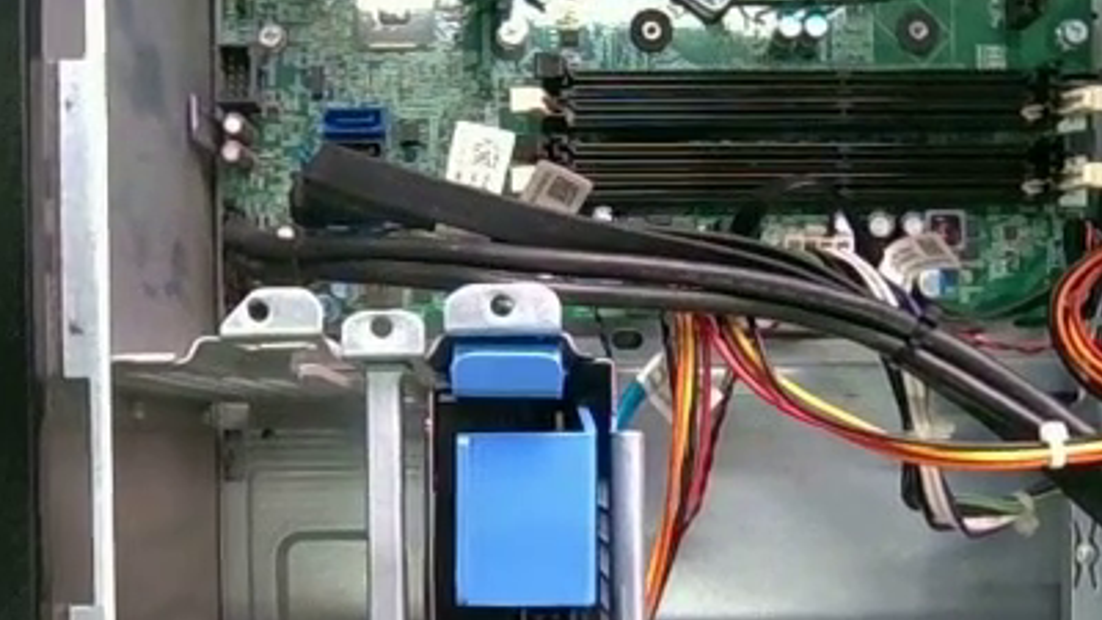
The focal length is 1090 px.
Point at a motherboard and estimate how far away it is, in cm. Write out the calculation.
Pixel: (698, 1)
Endpoints: (221, 49), (1092, 49)
Apparent size = 1092 - 221 = 871 px
Real size ~ 24.3 cm
Distance from the camera = focal length * real size / apparent size = 1090 * 24.3 / 871 = 30.4 cm
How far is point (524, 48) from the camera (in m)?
0.302
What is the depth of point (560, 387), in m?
0.161
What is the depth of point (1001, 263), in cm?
30.5
